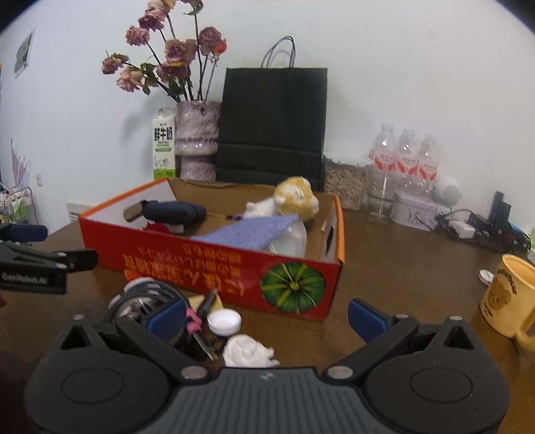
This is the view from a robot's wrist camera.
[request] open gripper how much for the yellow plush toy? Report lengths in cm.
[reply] About 5.4 centimeters
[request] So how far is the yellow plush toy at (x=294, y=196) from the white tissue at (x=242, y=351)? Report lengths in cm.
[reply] About 21.0 centimeters
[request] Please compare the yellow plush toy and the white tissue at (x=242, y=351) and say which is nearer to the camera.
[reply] The white tissue
